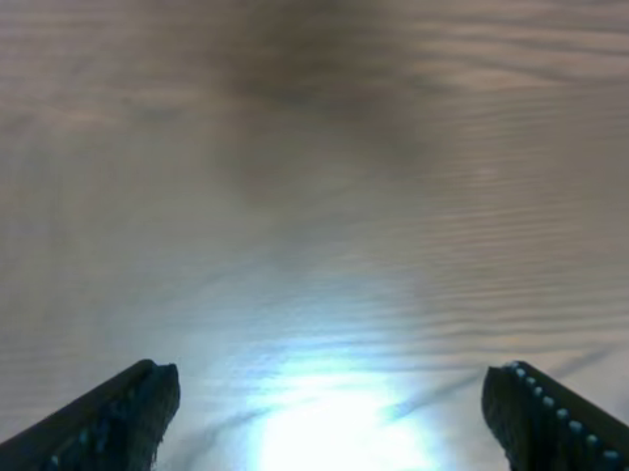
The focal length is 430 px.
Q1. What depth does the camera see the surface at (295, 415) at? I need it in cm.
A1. 27cm

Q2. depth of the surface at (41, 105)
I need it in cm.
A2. 25cm

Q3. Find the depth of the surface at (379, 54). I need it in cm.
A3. 26cm

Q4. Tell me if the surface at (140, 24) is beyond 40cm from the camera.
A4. no

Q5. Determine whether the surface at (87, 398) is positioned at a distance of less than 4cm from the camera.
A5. no

